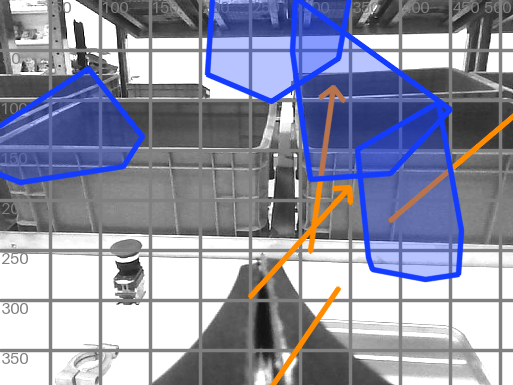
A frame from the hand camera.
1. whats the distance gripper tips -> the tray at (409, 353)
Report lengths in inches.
About 14.2 inches
